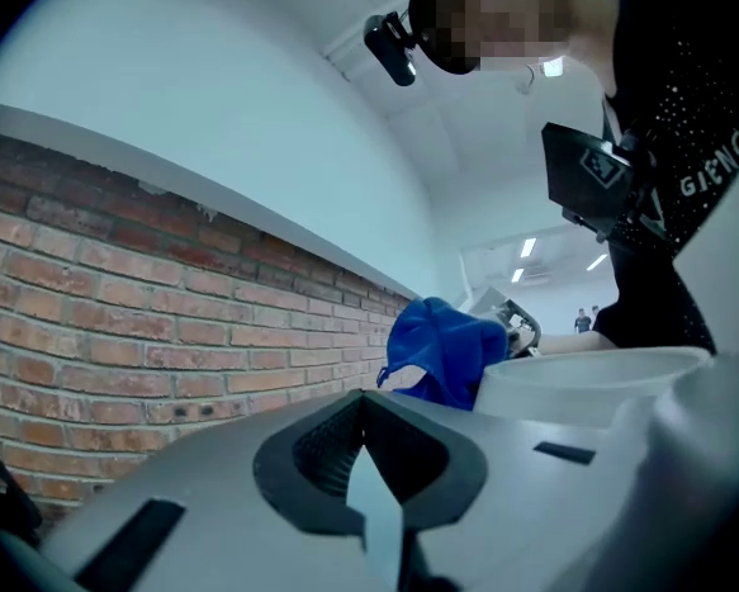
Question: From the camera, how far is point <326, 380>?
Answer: roughly 64.4 centimeters

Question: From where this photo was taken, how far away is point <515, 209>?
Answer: roughly 171.1 centimeters

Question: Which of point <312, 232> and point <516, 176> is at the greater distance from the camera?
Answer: point <516, 176>

